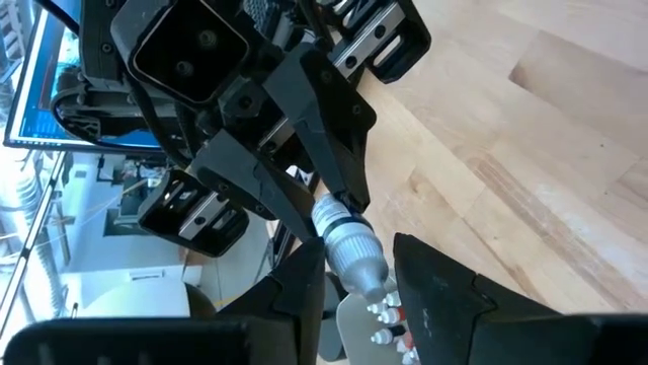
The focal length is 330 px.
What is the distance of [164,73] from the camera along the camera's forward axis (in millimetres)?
154

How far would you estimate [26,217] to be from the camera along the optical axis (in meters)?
4.083

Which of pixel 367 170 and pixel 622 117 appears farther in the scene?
pixel 367 170

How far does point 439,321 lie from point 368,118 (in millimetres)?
118

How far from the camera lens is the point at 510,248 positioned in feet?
1.015

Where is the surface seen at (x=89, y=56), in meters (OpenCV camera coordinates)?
(-0.141, -0.077, 0.192)

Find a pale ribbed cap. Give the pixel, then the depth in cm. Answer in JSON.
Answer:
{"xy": [348, 248], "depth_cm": 10.0}

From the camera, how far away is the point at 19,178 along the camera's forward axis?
4.098 m

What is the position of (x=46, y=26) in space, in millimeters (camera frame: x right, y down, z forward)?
(-981, -556, 1137)

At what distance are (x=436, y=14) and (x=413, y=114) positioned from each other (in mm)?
123

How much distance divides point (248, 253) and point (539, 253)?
13.067 feet

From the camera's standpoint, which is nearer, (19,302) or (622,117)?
(622,117)

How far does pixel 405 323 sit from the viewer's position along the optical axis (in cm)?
43.4

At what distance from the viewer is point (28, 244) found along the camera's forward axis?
13.007 feet

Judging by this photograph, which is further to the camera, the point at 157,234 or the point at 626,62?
the point at 626,62

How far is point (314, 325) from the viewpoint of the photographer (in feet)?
0.266

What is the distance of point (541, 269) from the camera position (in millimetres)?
285

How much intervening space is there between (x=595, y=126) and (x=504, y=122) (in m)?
0.077
